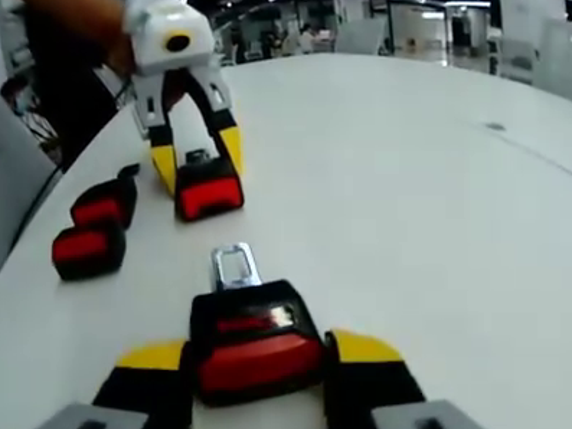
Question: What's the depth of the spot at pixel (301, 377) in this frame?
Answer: About 101 mm

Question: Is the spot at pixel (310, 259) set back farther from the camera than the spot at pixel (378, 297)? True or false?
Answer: True

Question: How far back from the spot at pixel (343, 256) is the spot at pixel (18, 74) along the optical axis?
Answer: About 1305 mm

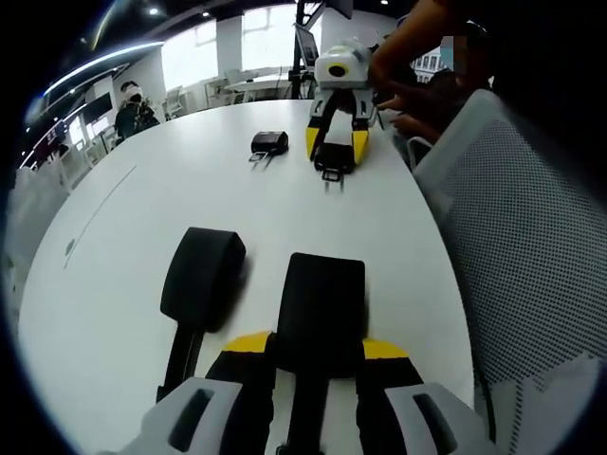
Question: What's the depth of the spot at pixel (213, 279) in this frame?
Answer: About 122 mm

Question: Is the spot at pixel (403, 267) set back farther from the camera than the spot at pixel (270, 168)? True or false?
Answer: False

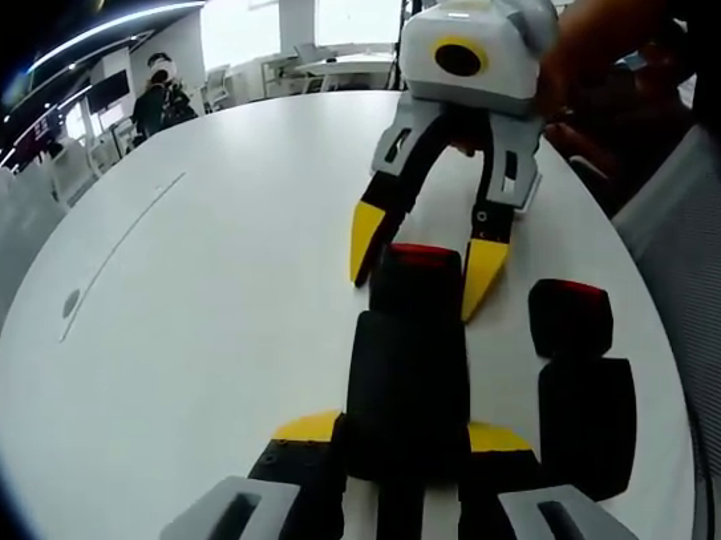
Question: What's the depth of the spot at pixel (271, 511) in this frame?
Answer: About 45 mm

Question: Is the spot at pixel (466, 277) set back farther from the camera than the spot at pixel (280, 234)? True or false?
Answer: False

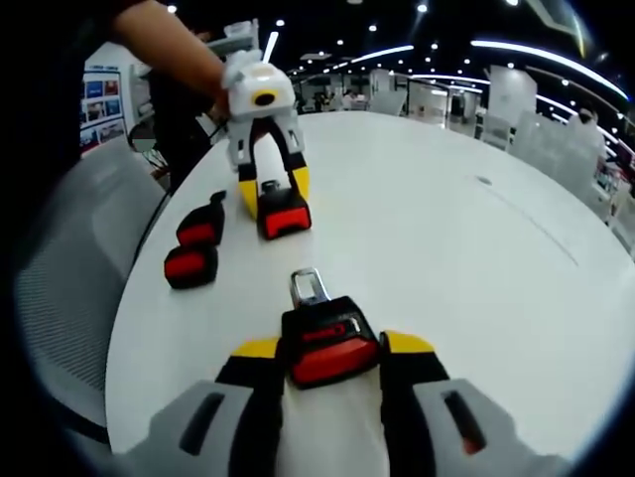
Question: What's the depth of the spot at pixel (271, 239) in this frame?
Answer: About 212 mm

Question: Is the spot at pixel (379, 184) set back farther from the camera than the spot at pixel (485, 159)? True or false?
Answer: False

